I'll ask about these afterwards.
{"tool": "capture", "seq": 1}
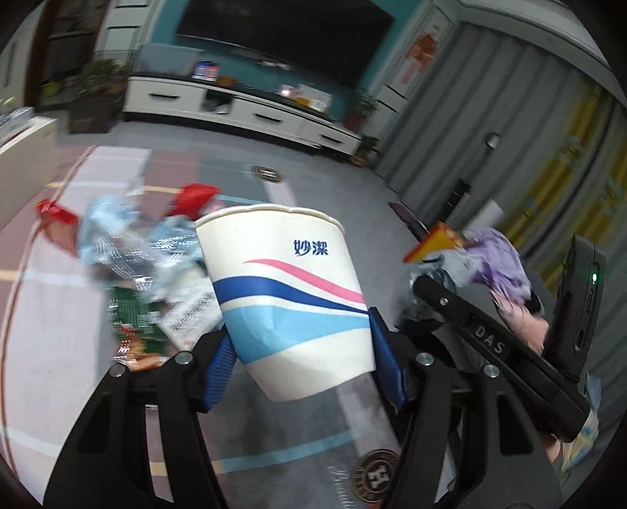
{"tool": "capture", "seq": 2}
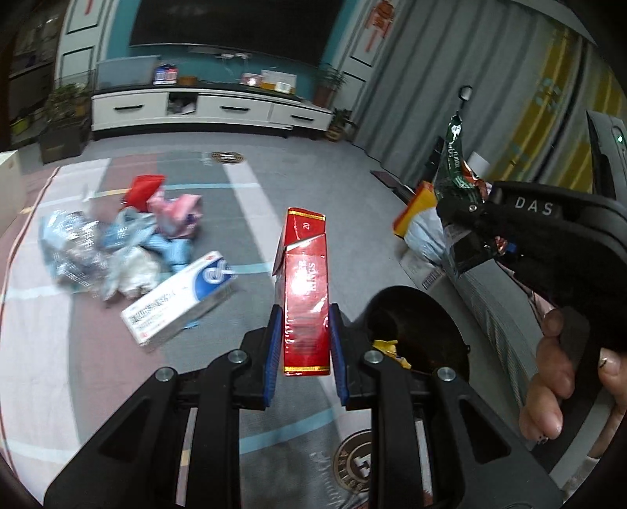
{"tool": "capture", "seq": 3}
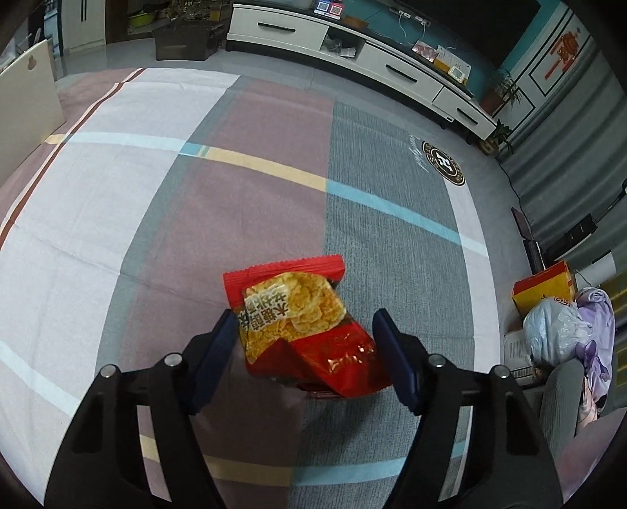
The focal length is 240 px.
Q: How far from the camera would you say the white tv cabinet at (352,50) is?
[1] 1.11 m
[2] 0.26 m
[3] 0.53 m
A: 1
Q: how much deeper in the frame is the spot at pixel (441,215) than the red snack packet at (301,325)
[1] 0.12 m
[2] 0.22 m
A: 1
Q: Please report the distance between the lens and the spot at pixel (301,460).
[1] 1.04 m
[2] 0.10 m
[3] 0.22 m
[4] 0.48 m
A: 2
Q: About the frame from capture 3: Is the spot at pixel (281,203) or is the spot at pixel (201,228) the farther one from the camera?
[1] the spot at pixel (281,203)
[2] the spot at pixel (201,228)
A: 1
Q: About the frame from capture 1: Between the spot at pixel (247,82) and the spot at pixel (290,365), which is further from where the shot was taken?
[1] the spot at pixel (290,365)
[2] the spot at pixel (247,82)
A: 2
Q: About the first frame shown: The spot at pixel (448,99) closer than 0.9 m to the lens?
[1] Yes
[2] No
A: 2
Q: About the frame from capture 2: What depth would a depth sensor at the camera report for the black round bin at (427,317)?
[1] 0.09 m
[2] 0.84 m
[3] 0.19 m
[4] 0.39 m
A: 4
